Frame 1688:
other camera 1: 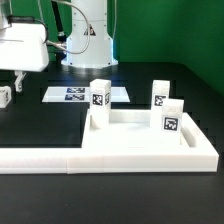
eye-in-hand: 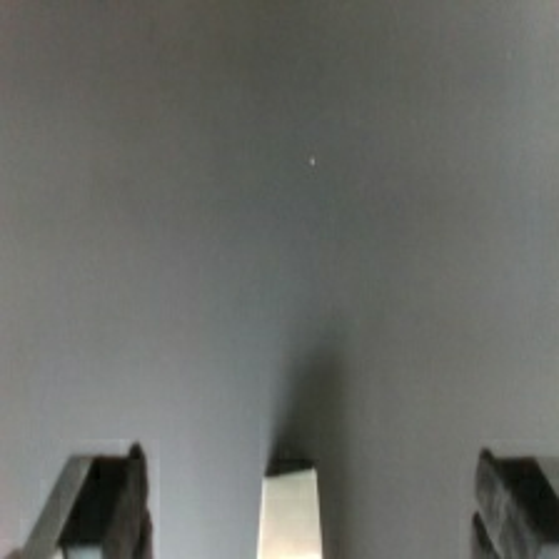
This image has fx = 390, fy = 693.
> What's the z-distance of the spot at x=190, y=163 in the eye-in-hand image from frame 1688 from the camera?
~14 centimeters
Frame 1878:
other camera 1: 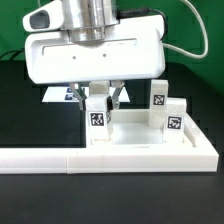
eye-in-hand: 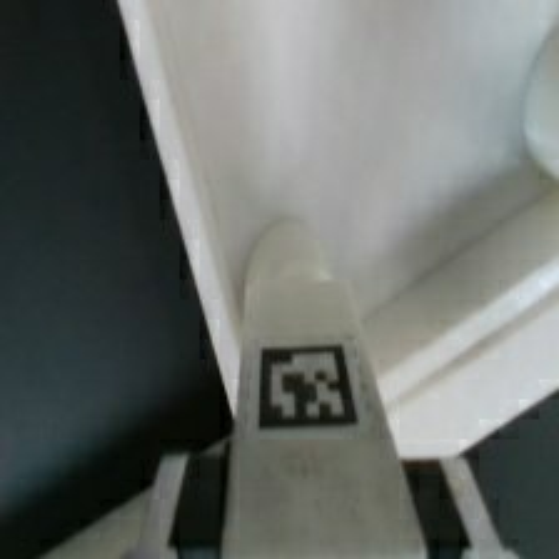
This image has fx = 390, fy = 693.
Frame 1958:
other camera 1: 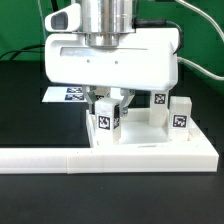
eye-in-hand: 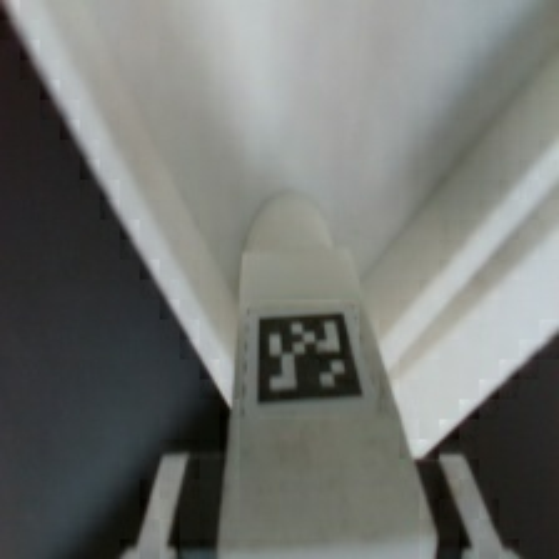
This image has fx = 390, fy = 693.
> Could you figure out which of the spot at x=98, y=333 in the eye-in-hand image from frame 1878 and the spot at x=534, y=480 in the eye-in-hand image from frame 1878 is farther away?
the spot at x=534, y=480 in the eye-in-hand image from frame 1878
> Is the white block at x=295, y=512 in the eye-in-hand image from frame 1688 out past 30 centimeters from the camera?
no
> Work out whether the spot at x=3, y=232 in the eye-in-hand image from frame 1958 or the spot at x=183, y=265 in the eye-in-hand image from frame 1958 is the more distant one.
the spot at x=3, y=232 in the eye-in-hand image from frame 1958
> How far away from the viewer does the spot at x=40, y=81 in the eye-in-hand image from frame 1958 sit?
~13 centimeters
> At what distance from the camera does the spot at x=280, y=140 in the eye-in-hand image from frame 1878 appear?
~14 centimeters
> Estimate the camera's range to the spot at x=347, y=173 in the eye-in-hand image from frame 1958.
~14 centimeters
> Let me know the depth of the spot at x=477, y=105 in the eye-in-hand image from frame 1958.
~13 centimeters
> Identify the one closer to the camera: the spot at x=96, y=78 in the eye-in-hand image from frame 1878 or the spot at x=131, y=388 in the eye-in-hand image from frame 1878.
the spot at x=96, y=78 in the eye-in-hand image from frame 1878
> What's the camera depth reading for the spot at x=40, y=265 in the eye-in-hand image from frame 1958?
~14 centimeters
